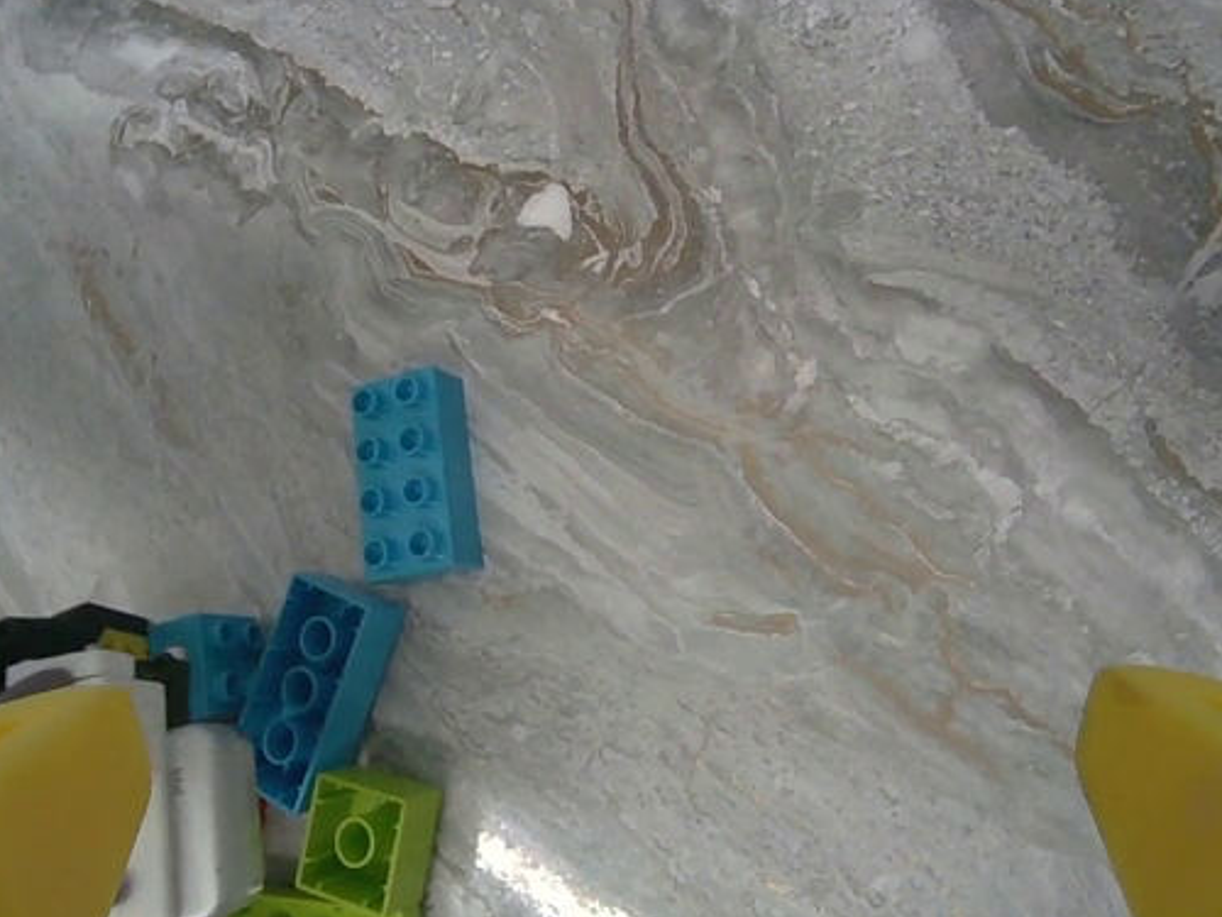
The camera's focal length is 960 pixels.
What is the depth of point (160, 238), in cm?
39.0
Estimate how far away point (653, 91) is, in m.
0.318
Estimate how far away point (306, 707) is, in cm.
28.5
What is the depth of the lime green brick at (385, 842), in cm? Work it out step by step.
Actual size ~ 3.6 cm
Edges: (309, 826), (431, 853)
Size in the image = sqrt((431 - 309)**2 + (853 - 826)**2) = 125 px
Distance = focal length * actual size / size in the image = 960 * 3.6 / 125 = 27.6 cm
